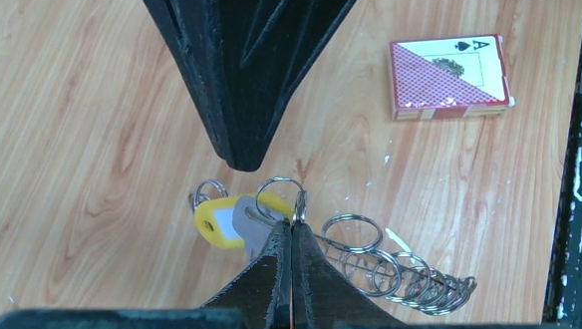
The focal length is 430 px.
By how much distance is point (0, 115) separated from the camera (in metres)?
0.416

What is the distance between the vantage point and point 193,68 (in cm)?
12.3

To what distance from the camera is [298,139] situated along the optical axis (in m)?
0.373

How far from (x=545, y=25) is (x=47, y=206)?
0.469 meters

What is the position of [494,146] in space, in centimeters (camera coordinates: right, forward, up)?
(16.8, 35.1, 1.5)

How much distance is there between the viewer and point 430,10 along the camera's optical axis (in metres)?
0.397

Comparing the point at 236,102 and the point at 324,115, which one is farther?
the point at 324,115

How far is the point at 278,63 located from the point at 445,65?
0.867 feet

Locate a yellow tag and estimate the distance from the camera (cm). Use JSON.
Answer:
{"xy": [212, 220], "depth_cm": 17.2}

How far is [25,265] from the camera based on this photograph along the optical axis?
1.199 feet

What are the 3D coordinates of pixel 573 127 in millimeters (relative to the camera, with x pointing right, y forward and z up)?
(233, 350, 31)

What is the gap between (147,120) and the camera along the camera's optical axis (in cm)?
39.5

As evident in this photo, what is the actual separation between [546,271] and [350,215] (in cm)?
15.3

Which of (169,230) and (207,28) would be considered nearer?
(207,28)

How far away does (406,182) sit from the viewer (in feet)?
1.149

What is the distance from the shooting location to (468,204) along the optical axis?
339 mm

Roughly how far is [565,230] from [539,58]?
0.150m

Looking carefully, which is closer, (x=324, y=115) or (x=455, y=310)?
(x=455, y=310)
